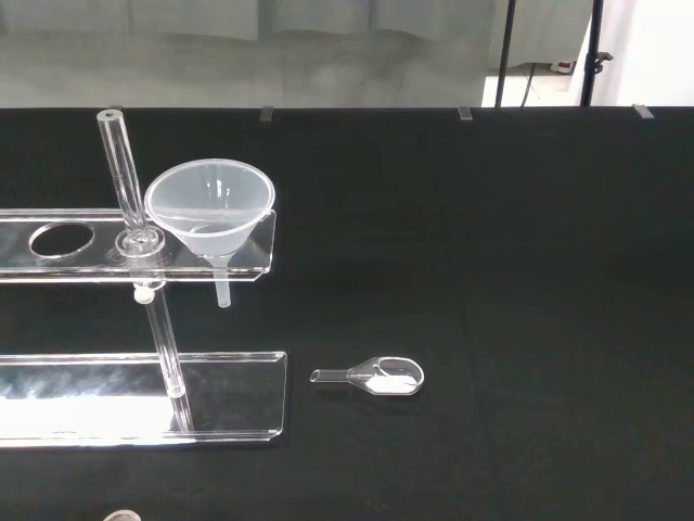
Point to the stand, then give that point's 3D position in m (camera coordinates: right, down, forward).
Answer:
(141, 396), at (-0.191, 0.124, 0.611)

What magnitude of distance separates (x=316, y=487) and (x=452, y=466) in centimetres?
11.7

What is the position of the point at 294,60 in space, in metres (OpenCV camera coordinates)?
(-0.113, -0.412, 1.357)

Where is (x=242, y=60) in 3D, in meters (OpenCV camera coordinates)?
(-0.218, -0.409, 1.350)

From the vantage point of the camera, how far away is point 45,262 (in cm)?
47.2

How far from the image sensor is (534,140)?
0.982m

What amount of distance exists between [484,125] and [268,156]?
13.23 inches

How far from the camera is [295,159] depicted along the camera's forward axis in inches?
36.74

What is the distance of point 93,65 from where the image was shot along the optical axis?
1340 mm

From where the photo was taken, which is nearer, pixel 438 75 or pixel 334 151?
pixel 334 151

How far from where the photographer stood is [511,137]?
98.9 cm

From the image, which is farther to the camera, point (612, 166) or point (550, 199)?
point (612, 166)

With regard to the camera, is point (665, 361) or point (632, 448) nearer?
point (632, 448)

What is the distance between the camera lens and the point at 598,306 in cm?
71.5

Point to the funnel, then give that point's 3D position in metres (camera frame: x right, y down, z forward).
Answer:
[209,206], at (-0.107, -0.042, 0.507)

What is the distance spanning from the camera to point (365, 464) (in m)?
0.562

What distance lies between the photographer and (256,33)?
1.314m

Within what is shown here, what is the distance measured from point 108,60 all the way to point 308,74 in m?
0.398

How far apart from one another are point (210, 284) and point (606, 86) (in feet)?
3.281
